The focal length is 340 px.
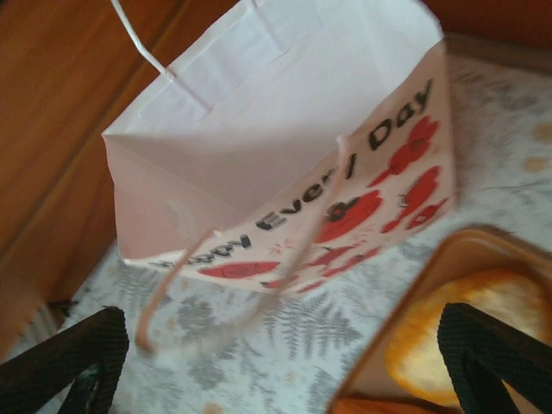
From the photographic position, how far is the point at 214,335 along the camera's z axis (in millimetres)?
450

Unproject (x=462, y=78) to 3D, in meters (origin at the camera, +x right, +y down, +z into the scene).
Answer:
(0.230, -0.163, 0.414)

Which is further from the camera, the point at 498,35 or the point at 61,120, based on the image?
the point at 61,120

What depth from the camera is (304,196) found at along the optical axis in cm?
17.2

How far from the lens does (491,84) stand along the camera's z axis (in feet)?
1.30

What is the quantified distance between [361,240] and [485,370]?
20.4 centimetres

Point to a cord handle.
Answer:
(158,293)

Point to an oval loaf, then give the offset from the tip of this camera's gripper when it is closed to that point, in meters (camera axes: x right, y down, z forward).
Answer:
(421,343), offset (0.122, 0.083, 0.192)

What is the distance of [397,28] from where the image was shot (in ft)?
0.64

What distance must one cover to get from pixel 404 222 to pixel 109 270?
0.52 meters

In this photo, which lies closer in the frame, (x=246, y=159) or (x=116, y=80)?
(x=246, y=159)

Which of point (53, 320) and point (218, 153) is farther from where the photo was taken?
point (53, 320)

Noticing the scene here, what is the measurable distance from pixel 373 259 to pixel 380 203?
0.17m

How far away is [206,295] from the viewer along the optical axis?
0.48 meters

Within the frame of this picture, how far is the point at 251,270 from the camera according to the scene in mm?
247

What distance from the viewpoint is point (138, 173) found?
0.818 ft

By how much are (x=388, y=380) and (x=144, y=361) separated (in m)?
0.35

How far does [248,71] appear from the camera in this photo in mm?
256

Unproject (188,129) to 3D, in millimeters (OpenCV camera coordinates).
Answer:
(-72, -65, 271)
